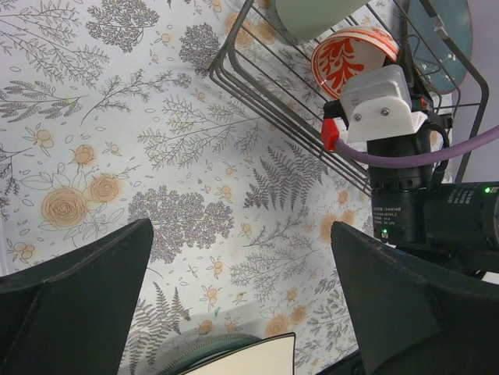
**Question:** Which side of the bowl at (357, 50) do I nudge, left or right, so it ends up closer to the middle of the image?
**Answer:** right

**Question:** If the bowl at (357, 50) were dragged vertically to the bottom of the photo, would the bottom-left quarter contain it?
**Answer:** no

